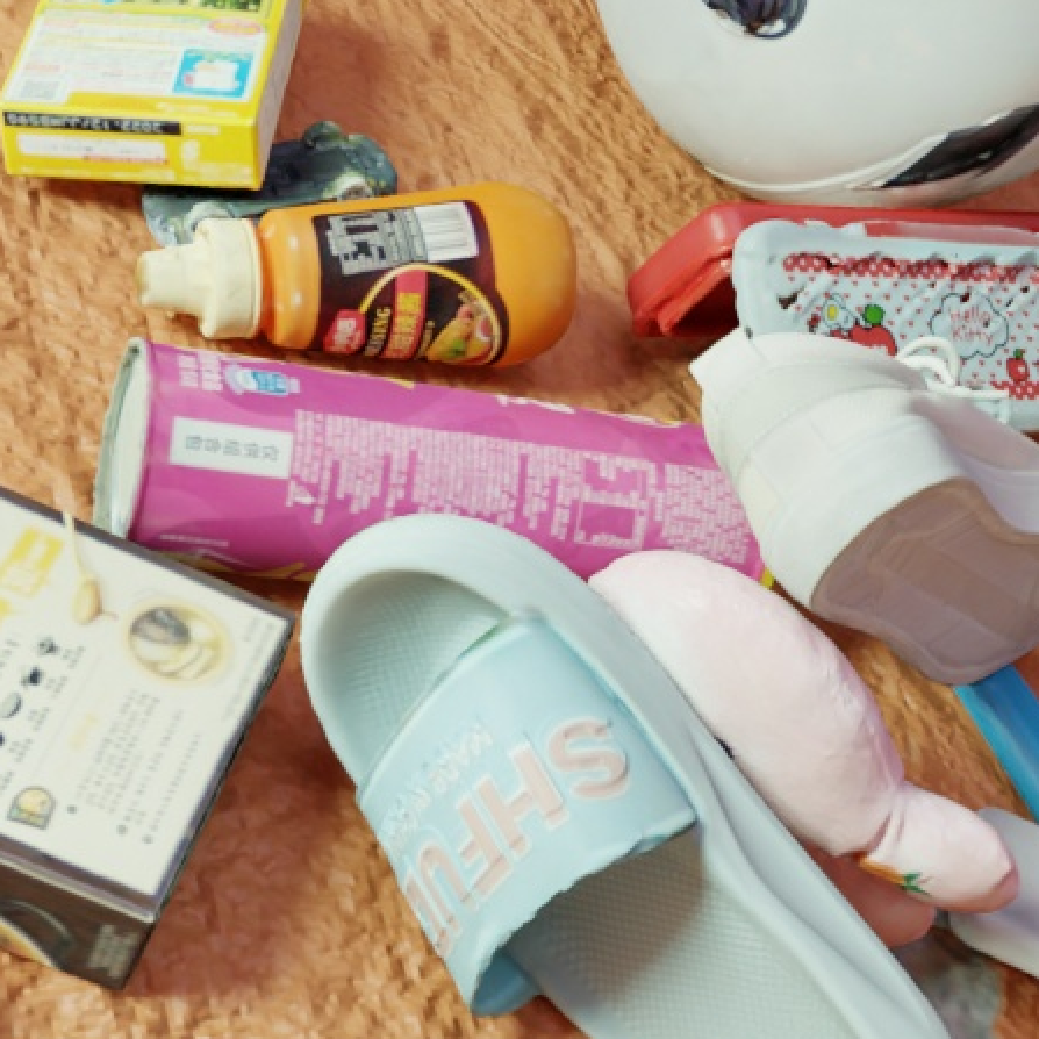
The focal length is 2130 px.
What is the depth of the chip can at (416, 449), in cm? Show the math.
Edges: (102, 440), (756, 543)
Real size across the view ≈ 21.3 cm
Size in pixels = √((756 − 102)² + (543 − 440)²) = 662 px
Distance from the camera = focal length × real size ÷ size in pixels = 2130 × 21.3 ÷ 662 = 68.5 cm
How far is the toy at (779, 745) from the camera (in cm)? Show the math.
Edges: (652, 551), (963, 913)
Real size across the view ≈ 14.3 cm
Size in pixels = √((963 − 652)² + (913 − 551)²) = 477 px
Distance from the camera = focal length × real size ÷ size in pixels = 2130 × 14.3 ÷ 477 = 63.9 cm
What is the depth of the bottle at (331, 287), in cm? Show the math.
Edges: (139, 275), (575, 275)
Real size across the view ≈ 15.3 cm
Size in pixels = 575 − 139 = 436 px
Distance from the camera = focal length × real size ÷ size in pixels = 2130 × 15.3 ÷ 436 = 74.7 cm
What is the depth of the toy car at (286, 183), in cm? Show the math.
Edges: (143, 207), (384, 151)
Real size across the view ≈ 8.9 cm
Size in pixels = √((384 − 143)² + (207 − 151)²) = 247 px
Distance from the camera = focal length × real size ÷ size in pixels = 2130 × 8.9 ÷ 247 = 76.7 cm
